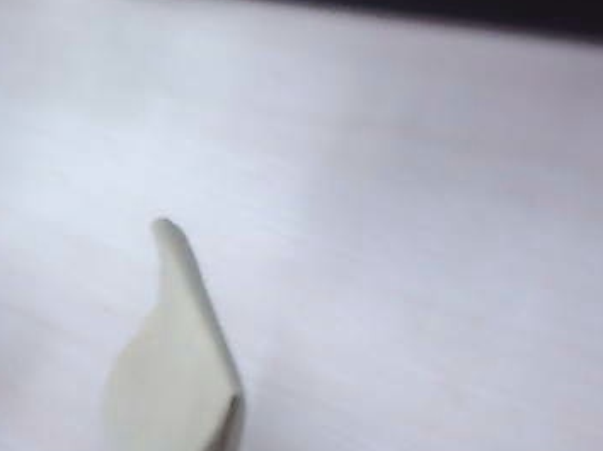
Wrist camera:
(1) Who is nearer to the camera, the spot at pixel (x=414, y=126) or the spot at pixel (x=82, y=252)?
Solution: The nearer one is the spot at pixel (x=414, y=126).
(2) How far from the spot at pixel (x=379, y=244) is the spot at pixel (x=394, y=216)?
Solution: 1.0 cm or so.
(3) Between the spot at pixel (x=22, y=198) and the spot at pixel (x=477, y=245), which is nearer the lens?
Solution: the spot at pixel (x=477, y=245)
